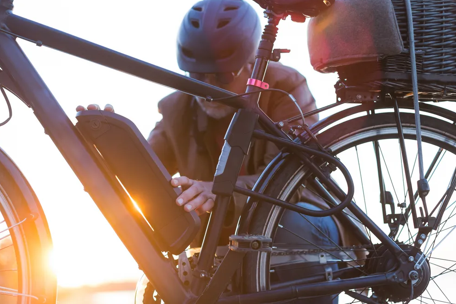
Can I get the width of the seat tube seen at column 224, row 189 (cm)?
3.9 cm

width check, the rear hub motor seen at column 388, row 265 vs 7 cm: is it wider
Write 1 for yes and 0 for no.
1

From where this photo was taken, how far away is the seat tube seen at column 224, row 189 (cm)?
142.3 cm

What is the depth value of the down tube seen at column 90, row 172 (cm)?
142.5 cm

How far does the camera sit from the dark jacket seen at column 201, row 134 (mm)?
1864 mm

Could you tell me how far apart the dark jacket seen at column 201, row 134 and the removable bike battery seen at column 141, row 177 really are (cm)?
46.6 cm

